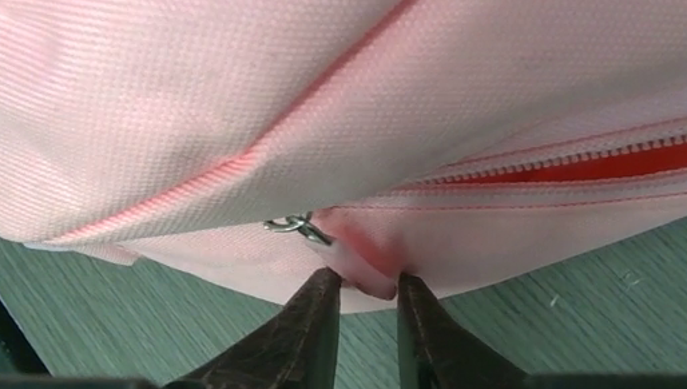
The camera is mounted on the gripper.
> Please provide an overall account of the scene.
A pale pink fabric item with a partly open zipper lies on a dark greenish surface, and a red or orange interior shows through the opening. Two dark gripper fingers at the bottom of the view are positioned around the zipper's pull tab.
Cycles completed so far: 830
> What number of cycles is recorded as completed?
830 cycles
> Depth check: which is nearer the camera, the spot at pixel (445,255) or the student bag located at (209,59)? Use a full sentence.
Comparing the spot at pixel (445,255) and the student bag located at (209,59), the smaller distance from the camera belongs to the student bag located at (209,59).
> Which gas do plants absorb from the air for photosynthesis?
Carbon dioxide
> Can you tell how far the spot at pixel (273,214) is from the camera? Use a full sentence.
The range from the camera to the spot at pixel (273,214) is 9.4 cm.
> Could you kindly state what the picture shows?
The picture shows a close view of a robotic or hand-held gripper at the zipper pull of a pale pink fabric bag.
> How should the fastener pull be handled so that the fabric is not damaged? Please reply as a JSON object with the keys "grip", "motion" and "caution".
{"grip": "Hold the pull tab firmly between both fingertips.", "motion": "Draw it smoothly along the line of the teeth.", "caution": "Keep loose fabric clear of the teeth and do not force the slider if it catches."}
